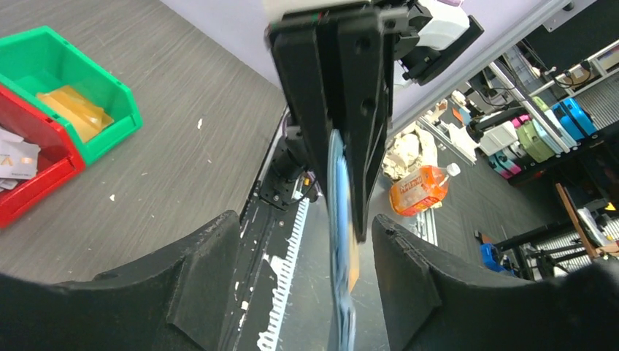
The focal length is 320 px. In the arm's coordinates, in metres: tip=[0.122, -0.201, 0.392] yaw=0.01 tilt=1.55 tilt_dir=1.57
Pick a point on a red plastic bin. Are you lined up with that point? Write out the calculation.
Red plastic bin: at (24, 121)
Going straight down, the gripper lands at: (134, 346)
Error right in the image ~ -0.219 m
Error up in the image ~ 0.224 m
Image right, in the arm's axes = (cos(yaw), sin(yaw)) = (cos(0.01), sin(0.01)) = (1.000, 0.010)
Image up, in the arm's axes = (-sin(yaw), cos(yaw)) = (-0.010, 1.000)
Move = error right * image right + error up * image up = -0.219 * (1.000, 0.010) + 0.224 * (-0.010, 1.000) = (-0.221, 0.222) m
Goal = tip + move = (0.122, -0.201) + (-0.221, 0.222) = (-0.099, 0.021) m
Distance to move = sqrt((-0.221)**2 + 0.222**2) = 0.313 m
Lined up (within 0.02 m)? 0.313 >= 0.02, so no
